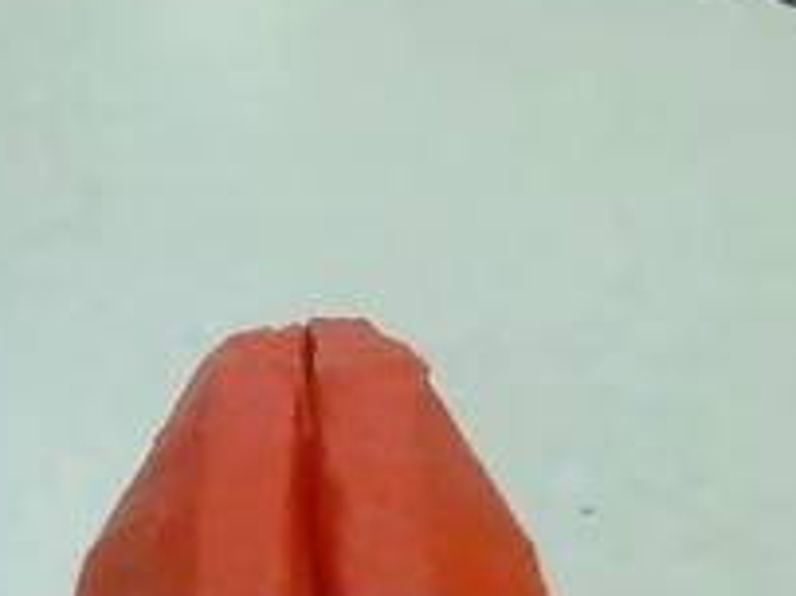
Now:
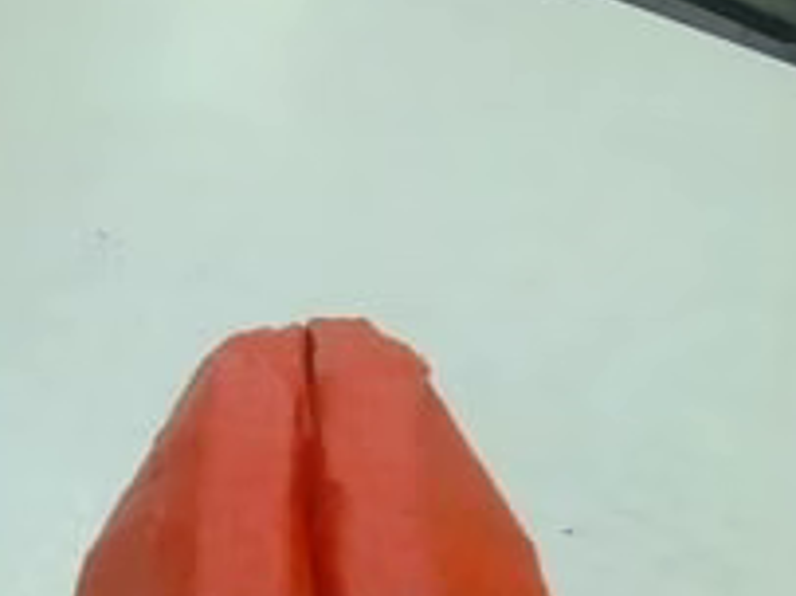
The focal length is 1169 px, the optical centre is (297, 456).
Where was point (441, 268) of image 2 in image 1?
[440, 232]
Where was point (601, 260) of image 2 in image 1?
[609, 224]
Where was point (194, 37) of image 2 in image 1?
out of view
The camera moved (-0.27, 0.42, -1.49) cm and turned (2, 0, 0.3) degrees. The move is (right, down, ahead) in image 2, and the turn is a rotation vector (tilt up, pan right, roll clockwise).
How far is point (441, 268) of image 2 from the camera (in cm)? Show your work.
Same point in image 1: (440, 232)
Lens distortion: small
Corrected for the turn = (440, 232) rotated by (-2, 0, -0.3) degrees = (438, 273)
Disparity in y = 273 − 268 = 5 px, too small to triangulate
Estimated depth ≈ 38.6 cm
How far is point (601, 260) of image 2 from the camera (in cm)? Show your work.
Same point in image 1: (609, 224)
Lens distortion: small
Corrected for the turn = (609, 224) rotated by (-2, 0, -0.3) degrees = (606, 265)
Disparity in x = 606 − 601 = 5 px, too small to triangulate
Estimated depth ≈ 41.2 cm
